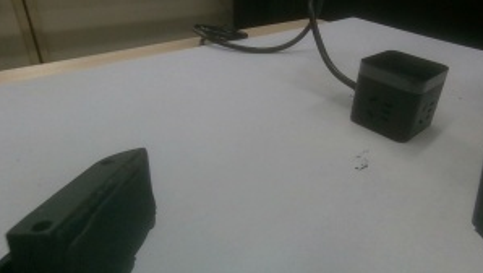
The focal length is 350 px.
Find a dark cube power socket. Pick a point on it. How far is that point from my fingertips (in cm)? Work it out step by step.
Where the fingertips would meet: at (307, 163), depth: about 11.4 cm
Dark cube power socket: at (399, 85), depth: about 27.9 cm
Ahead = object depth - fingertip depth = 27.9 - 11.4 = 16.5 cm
Right of the fingertips: about 8.7 cm
Down from the fingertips: about -5.1 cm
Distance = sqrt(ahead^2 + right^2 + down^2) = sqrt(16.5^2 + 8.7^2 + (-5.1)^2) = 19.3 cm
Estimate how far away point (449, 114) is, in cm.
35.8
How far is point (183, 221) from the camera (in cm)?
20.6
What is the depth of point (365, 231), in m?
0.212
